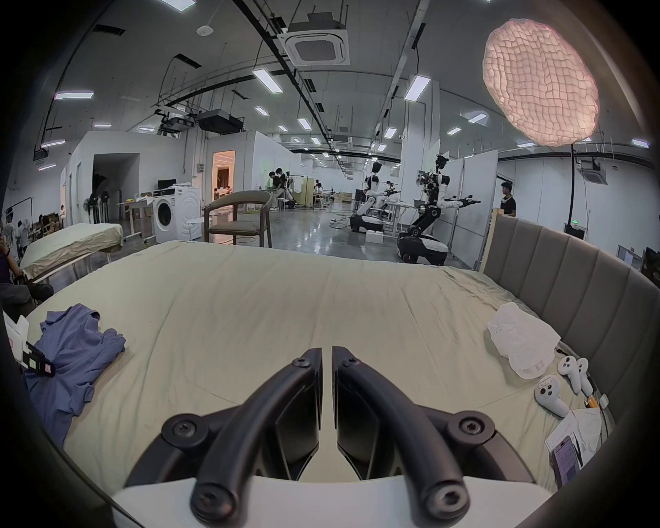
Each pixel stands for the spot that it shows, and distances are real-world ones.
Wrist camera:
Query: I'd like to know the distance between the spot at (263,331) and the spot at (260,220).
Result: about 1.34 meters
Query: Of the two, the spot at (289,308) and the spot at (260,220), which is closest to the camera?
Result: the spot at (289,308)
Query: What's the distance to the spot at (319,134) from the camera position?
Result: about 6.86 meters
